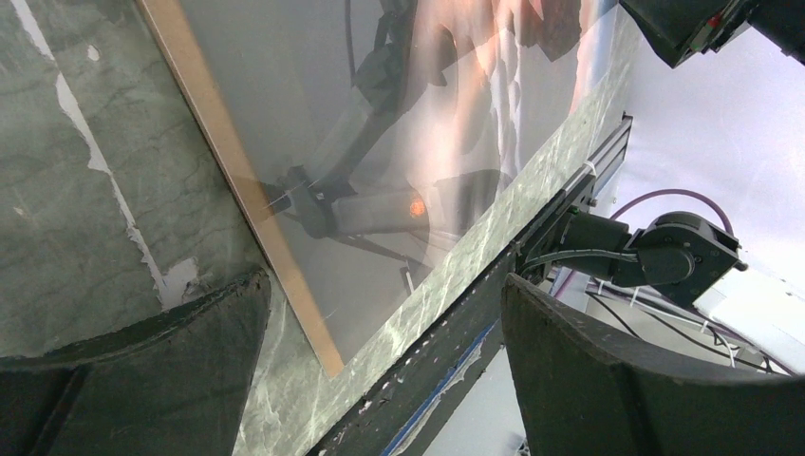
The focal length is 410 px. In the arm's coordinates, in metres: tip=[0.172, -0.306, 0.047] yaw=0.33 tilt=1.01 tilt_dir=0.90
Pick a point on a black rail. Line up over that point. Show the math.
Black rail: pixel (532, 247)
Going straight down, the gripper lands at: (316, 251)
Offset right in the image ~ 0.245 m
Offset up in the image ~ -0.088 m
Image right, in the arm's axes = (cos(yaw), sin(yaw)) = (cos(0.33), sin(0.33)) = (0.946, 0.324)
Image up, in the arm's axes = (-sin(yaw), cos(yaw)) = (-0.324, 0.946)
Move = offset right * image right + offset up * image up = 0.245 * (0.946, 0.324) + (-0.088) * (-0.324, 0.946) = (0.260, -0.004) m
Target = tip + move = (0.172, -0.306) + (0.260, -0.004) = (0.432, -0.310) m
Length of the move = sqrt(0.260**2 + (-0.004)**2) = 0.260 m
Lined up to begin with (within 0.02 m)? 0.260 >= 0.02, so no
